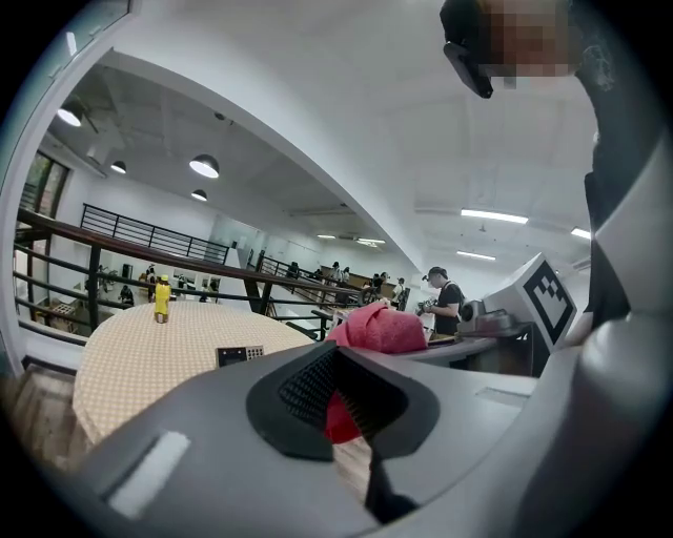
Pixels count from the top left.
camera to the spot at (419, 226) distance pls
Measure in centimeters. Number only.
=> 516.4
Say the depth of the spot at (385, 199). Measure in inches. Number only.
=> 116.4
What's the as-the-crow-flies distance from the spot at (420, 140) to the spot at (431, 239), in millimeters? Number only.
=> 4452
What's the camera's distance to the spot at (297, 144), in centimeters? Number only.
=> 130.0
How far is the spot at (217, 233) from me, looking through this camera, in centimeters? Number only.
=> 574.3
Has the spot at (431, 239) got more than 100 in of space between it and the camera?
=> yes
